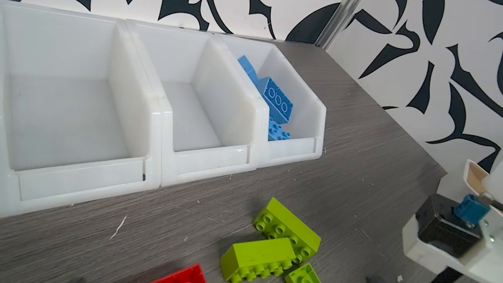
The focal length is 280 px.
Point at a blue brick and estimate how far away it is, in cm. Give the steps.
Position in the image: (281, 107)
Edge pixels: (258, 82), (289, 120)
Size in pixels = sqrt((289 - 258)**2 + (120 - 82)**2) = 49 px
True size ~ 7.0 cm
Distance from the camera = focal length * true size / size in pixels = 280 * 7.0 / 49 = 40.0 cm
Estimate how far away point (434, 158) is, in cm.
62.7
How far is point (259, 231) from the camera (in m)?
0.307
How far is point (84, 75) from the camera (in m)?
0.339
